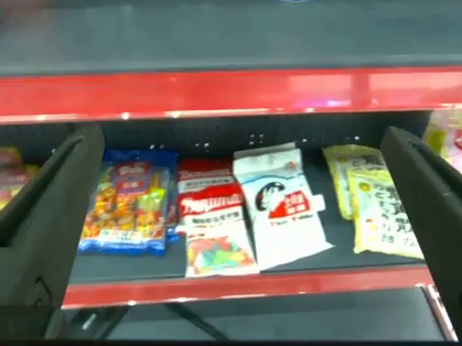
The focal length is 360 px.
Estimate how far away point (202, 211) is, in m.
0.66
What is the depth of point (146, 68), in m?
0.32
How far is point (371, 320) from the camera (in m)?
0.95
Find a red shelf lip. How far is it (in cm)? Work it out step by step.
Position in the image: (6, 99)
Edge pixels: (235, 70), (237, 115)
Size in pixels = √((237 - 235)² + (115 - 70)²) = 45 px
True size ≈ 4.0 cm
Distance from the camera = focal length × true size / size in pixels = 360 × 4.0 / 45 = 32.0 cm
